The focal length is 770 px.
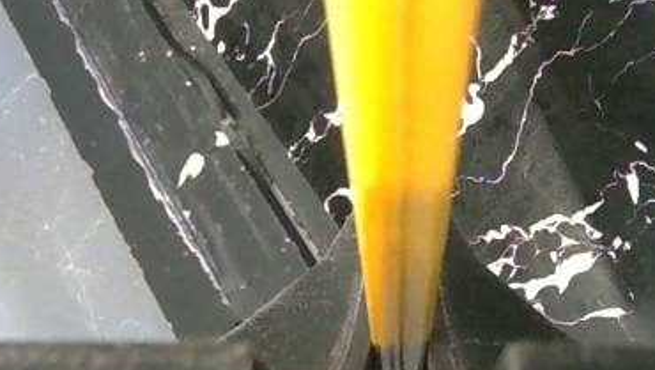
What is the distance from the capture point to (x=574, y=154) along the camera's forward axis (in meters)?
0.324

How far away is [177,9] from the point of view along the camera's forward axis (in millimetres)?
498

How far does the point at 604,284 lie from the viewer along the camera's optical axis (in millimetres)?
319

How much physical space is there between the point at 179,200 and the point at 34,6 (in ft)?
0.731

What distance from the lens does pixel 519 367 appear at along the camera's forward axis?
0.034 m

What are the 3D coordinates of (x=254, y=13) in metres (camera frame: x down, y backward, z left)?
(-0.101, -0.450, 0.042)

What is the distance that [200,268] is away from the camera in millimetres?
491

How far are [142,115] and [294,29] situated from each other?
0.486 ft

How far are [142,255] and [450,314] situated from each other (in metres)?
0.461

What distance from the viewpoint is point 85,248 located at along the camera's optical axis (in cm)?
57.5

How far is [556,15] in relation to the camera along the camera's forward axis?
324 mm

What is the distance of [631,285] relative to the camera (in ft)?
1.023

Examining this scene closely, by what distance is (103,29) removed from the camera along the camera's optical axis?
552mm

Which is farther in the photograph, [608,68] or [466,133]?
[466,133]

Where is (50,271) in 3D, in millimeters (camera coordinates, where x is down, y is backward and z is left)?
(63, -610, 206)

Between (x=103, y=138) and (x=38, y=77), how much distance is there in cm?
9.9

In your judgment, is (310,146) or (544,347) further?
(310,146)

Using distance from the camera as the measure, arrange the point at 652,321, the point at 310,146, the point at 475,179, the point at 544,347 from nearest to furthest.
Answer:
the point at 544,347 → the point at 652,321 → the point at 475,179 → the point at 310,146

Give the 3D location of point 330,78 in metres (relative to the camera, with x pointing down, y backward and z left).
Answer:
(-0.058, -0.414, -0.002)

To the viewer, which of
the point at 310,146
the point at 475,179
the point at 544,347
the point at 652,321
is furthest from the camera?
the point at 310,146

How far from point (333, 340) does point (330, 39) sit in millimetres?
343

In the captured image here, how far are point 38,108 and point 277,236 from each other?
26.6 centimetres
